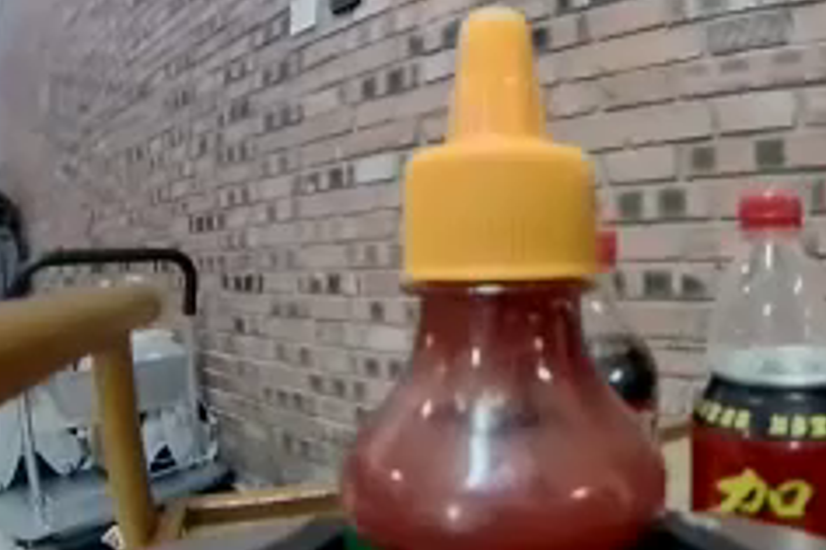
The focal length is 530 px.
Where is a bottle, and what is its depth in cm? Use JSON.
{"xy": [505, 488], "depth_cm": 8.5}
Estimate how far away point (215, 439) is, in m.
1.559
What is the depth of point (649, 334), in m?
0.808
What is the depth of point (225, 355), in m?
1.496
